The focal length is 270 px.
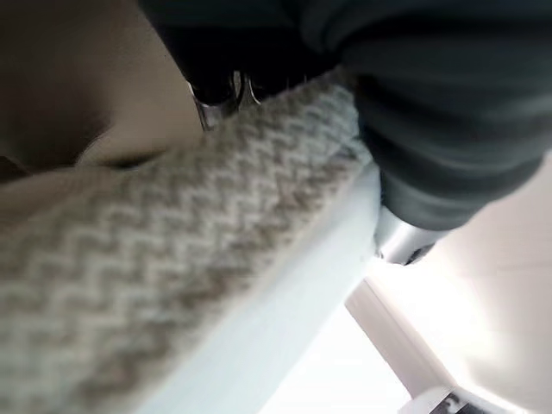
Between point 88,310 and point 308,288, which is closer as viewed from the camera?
point 88,310

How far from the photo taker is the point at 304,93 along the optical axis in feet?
0.25

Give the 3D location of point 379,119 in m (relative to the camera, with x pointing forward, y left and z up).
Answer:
(0.066, -0.024, 0.025)

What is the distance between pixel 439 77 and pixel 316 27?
0.03m

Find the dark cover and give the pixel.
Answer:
[431, 111]

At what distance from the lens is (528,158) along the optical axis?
0.06 meters

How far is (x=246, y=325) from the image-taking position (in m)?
0.06

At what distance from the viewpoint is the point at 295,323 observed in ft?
0.27

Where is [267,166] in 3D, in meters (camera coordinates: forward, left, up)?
(0.067, 0.004, 0.014)

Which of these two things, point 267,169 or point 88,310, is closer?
point 88,310

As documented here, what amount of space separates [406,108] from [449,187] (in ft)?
0.08

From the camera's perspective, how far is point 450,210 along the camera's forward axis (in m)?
0.08

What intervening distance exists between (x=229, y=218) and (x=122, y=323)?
0.03m

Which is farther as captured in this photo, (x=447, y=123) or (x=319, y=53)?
(x=319, y=53)

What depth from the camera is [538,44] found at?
4.1 centimetres

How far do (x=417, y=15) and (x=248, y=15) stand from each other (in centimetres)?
4.8

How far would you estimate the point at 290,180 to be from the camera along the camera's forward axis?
0.229ft

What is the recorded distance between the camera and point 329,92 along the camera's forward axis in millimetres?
77
